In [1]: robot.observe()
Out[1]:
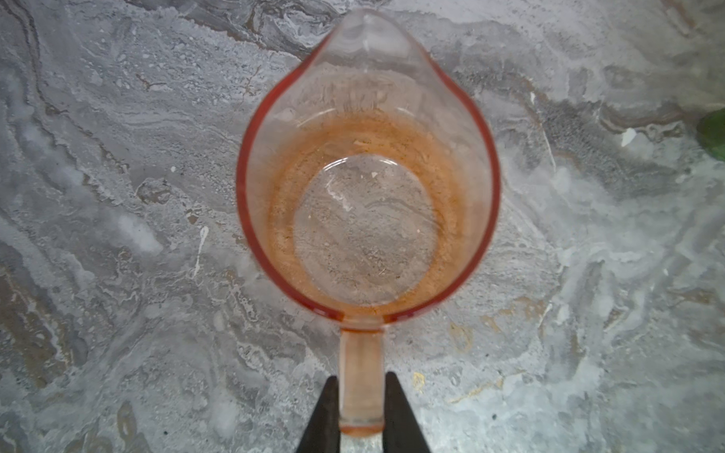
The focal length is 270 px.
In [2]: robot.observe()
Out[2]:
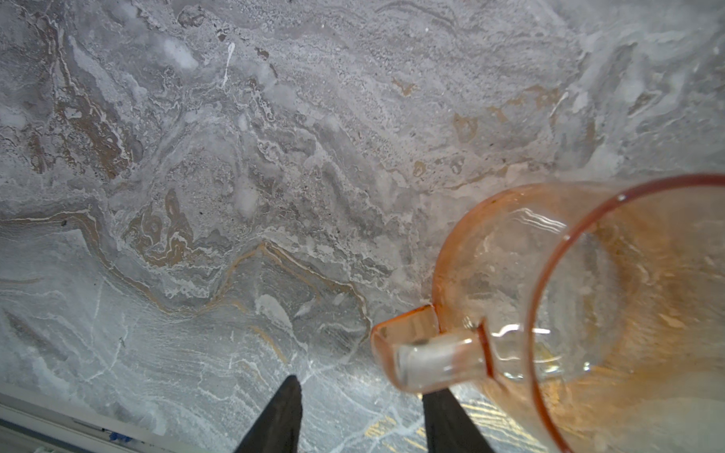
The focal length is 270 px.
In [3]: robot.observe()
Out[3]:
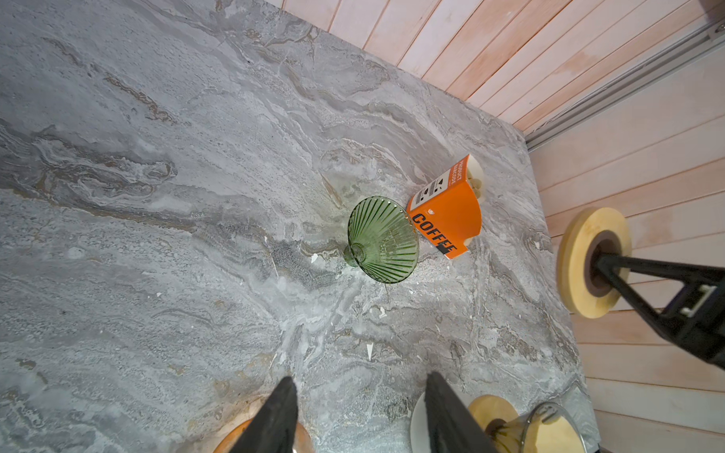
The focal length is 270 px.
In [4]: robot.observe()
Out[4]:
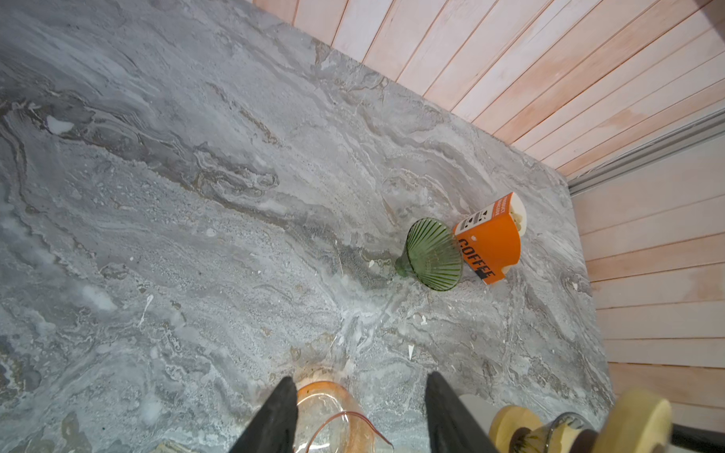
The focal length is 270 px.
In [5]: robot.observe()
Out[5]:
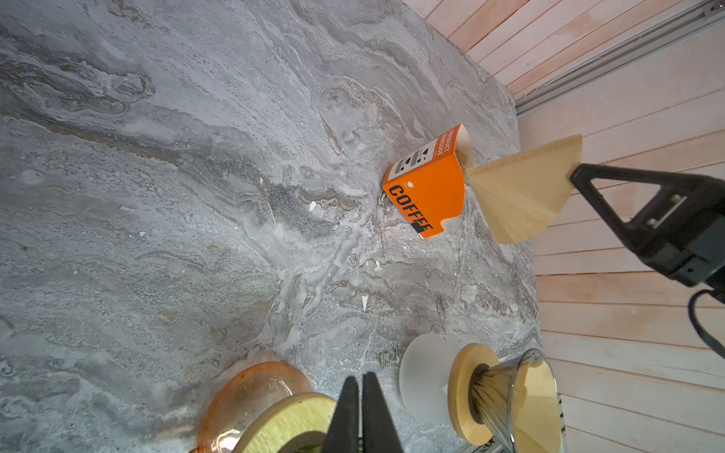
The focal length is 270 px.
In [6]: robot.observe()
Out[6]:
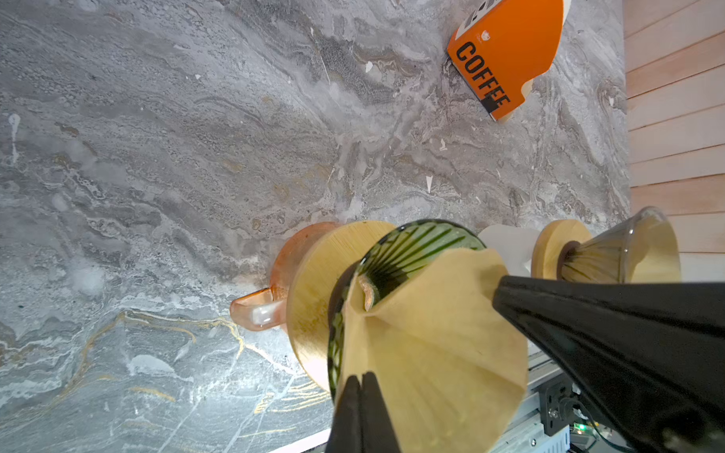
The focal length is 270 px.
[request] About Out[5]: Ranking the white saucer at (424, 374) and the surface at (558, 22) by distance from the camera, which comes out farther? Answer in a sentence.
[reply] In terms of distance to the camera, between the white saucer at (424, 374) and the surface at (558, 22) the larger belongs to the surface at (558, 22).
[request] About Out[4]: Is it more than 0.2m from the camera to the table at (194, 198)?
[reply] Yep.
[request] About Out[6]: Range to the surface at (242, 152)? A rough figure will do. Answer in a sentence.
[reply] The surface at (242, 152) is at a depth of 0.22m.
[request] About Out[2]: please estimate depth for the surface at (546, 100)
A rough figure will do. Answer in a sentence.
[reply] The distance between the lens and the surface at (546, 100) is 0.15m.
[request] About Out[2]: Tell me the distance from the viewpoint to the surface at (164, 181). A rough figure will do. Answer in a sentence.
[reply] In camera coordinates, the surface at (164, 181) has a depth of 0.18m.
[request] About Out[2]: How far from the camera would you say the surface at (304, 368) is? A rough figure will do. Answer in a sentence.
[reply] The range from the camera to the surface at (304, 368) is 0.16m.
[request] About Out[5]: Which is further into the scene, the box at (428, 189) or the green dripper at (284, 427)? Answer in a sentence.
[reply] Of the box at (428, 189) and the green dripper at (284, 427), the one farther from the camera is the box.
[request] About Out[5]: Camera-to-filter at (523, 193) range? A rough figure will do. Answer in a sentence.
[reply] From where the picture was taken, the filter at (523, 193) is about 0.28m away.
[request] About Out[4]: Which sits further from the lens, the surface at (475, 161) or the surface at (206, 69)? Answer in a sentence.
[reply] When the surface at (206, 69) and the surface at (475, 161) are compared by camera distance, the farther is the surface at (475, 161).
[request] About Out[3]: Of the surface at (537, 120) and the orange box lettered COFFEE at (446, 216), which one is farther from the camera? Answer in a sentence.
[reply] As for the orange box lettered COFFEE at (446, 216) and the surface at (537, 120), the farther away is the surface at (537, 120).
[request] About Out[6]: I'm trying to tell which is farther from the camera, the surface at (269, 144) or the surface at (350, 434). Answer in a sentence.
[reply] Between the surface at (350, 434) and the surface at (269, 144), the one that lies farther from the camera is the surface at (269, 144).
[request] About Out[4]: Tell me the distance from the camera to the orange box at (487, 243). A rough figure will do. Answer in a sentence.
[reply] The camera depth at the orange box at (487, 243) is 0.44m.
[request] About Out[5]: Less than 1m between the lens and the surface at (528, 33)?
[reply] Yep.
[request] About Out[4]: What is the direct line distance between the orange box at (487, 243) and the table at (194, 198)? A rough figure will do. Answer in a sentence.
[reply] Measured point to point, the orange box at (487, 243) and the table at (194, 198) are 0.43m apart.
